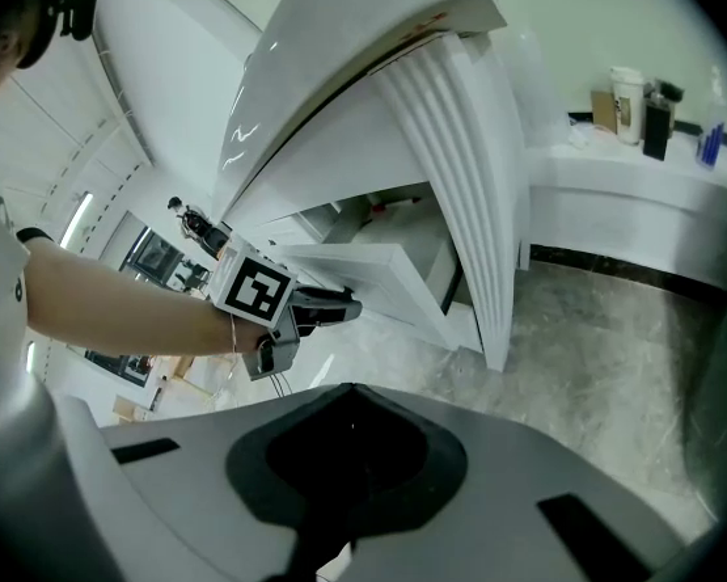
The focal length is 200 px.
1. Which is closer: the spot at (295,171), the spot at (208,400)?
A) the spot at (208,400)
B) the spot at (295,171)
B)
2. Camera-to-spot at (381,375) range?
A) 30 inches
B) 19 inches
A)
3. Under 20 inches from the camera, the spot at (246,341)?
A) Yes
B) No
A)
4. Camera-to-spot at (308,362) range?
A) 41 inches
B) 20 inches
A)
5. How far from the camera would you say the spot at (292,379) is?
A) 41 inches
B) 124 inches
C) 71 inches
A)
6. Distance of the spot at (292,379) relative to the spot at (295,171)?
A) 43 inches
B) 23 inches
A)
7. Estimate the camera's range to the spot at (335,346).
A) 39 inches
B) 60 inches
A)
